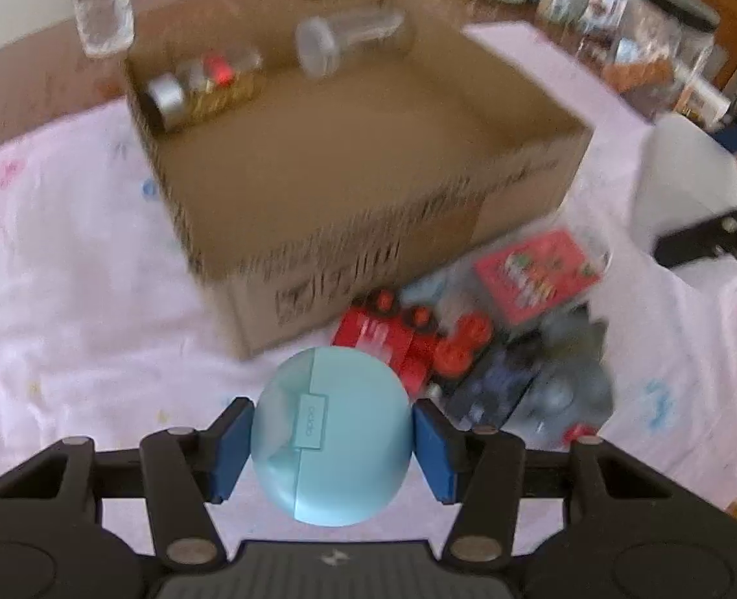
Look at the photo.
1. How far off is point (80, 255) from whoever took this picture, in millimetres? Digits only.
271
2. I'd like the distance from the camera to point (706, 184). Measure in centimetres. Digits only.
18.7
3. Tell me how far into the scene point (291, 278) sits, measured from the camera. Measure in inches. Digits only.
8.3
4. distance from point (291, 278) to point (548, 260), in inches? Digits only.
6.3
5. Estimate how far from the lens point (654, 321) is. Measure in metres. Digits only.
0.289
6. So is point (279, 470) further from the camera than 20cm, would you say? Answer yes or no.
No
